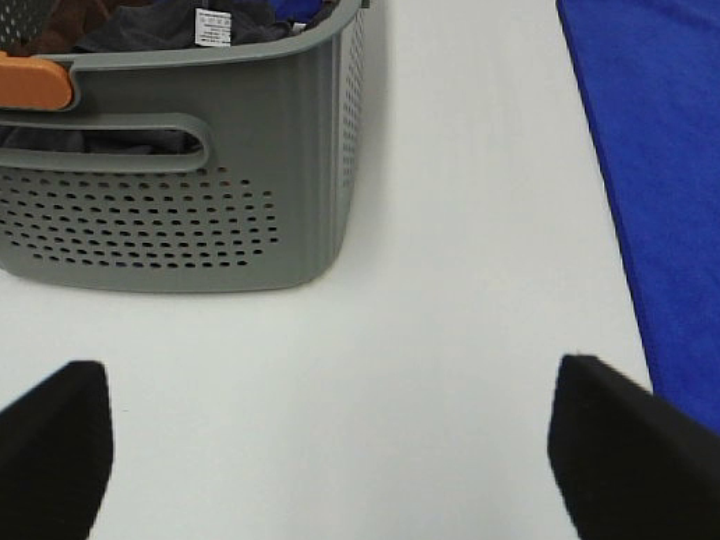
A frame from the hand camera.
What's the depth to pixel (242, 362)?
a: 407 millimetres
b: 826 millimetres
a

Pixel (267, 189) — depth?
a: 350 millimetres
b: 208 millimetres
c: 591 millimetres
a

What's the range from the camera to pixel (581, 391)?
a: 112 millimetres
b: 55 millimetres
a

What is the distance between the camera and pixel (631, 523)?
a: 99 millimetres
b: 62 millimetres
a

